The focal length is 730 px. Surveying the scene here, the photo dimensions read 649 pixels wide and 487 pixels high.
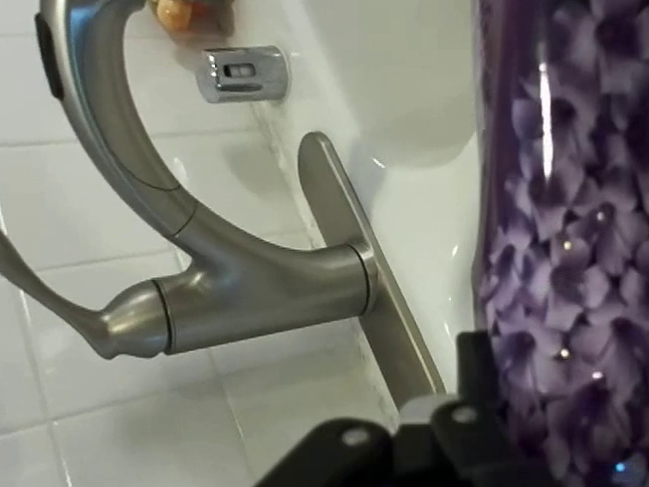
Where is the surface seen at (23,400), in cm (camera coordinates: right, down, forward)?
(-18.8, 10.1, 49.7)

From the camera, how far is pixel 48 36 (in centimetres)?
37.7

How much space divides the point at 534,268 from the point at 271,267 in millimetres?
369

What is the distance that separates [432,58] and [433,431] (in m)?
0.45

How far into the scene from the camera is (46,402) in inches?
19.65

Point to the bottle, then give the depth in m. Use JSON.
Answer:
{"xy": [581, 222], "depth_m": 0.129}

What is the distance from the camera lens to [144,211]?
1.437 ft

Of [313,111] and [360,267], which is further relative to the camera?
[313,111]

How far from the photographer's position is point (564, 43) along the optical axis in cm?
13.3

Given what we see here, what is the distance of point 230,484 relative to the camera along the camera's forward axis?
1.640 ft

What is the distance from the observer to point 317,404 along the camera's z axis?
547mm

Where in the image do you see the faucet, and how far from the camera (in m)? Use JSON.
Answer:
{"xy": [259, 295], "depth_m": 0.491}

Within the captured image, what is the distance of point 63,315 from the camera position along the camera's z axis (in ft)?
1.48

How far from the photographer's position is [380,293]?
1.720ft

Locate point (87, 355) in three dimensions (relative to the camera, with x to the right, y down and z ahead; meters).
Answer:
(-0.158, 0.076, 0.524)

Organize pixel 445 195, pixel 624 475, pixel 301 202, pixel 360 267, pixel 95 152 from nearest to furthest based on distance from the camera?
pixel 624 475 → pixel 95 152 → pixel 445 195 → pixel 360 267 → pixel 301 202

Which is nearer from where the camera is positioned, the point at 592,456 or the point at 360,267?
the point at 592,456

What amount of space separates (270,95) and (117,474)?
1.036 feet

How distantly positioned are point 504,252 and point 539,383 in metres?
0.03
